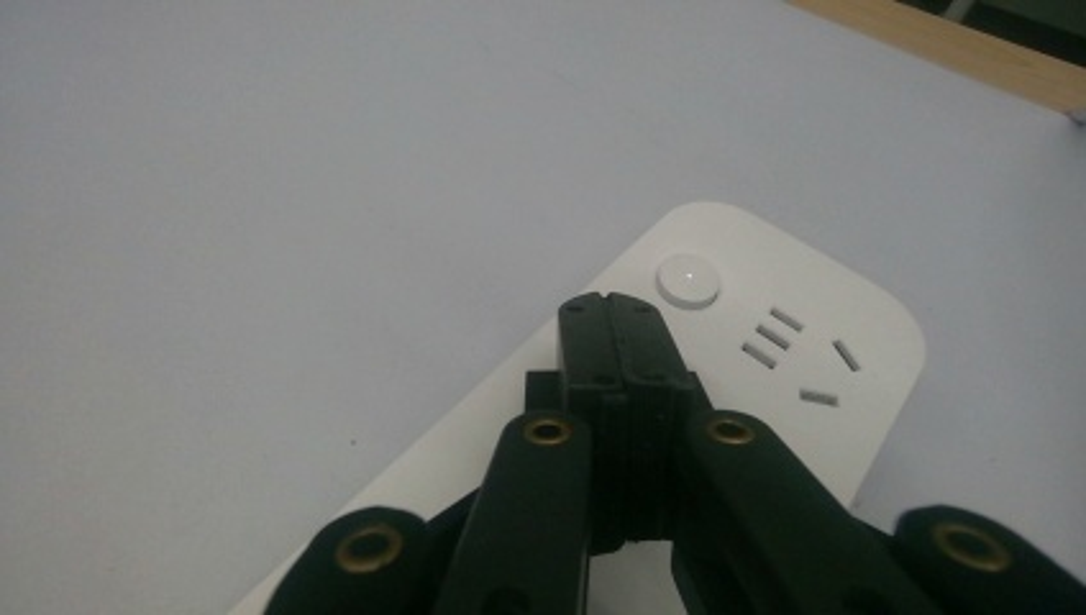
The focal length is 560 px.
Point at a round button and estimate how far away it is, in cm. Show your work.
Position in the image: (687, 280)
Endpoints: (656, 281), (718, 281)
Size in pixels = 718 − 656 = 62 px
Actual size ≈ 1.5 cm
Depth = focal length × actual size / size in pixels = 560 × 1.5 / 62 = 13.5 cm
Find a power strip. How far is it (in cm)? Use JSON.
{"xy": [800, 342], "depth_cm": 12.5}
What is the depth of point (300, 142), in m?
0.202
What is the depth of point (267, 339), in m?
0.153
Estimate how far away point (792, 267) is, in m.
0.139
